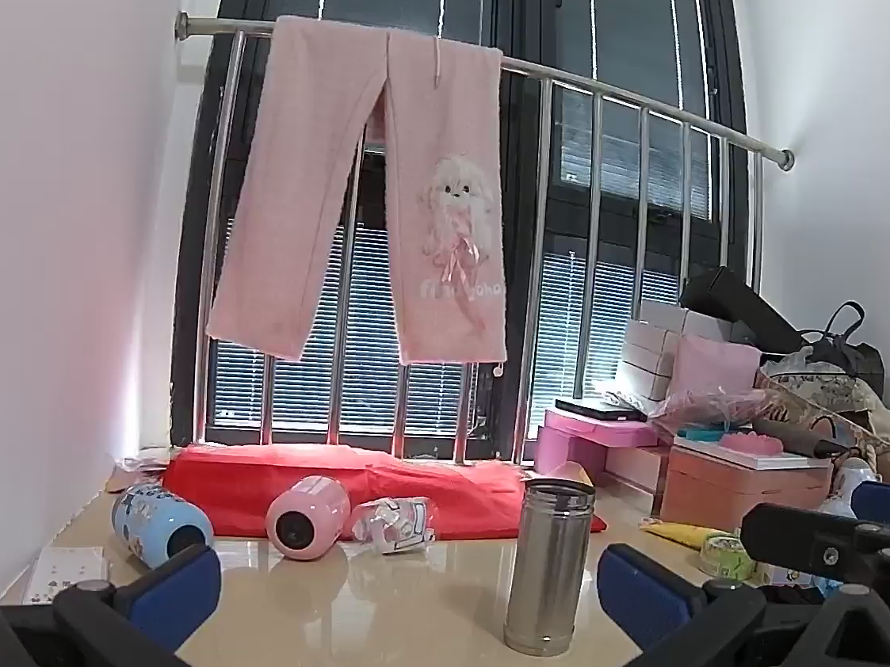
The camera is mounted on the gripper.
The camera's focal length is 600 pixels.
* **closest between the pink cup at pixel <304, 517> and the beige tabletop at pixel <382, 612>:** beige tabletop
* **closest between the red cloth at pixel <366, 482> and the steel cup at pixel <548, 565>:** steel cup
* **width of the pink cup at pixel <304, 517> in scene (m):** 0.08
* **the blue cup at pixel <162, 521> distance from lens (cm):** 55
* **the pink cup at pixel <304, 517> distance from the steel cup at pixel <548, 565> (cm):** 29
